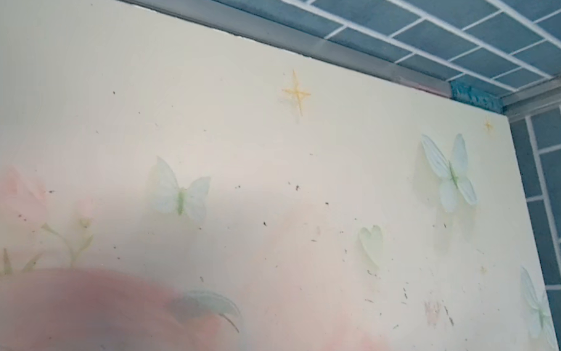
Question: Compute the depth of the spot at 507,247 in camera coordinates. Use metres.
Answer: 0.596 m

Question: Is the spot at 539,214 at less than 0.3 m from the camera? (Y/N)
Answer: N

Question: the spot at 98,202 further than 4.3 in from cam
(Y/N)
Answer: Y

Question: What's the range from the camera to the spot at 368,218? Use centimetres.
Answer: 39.1 cm

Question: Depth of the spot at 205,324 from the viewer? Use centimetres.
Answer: 24.0 cm

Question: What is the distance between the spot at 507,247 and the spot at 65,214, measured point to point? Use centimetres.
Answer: 56.1 cm

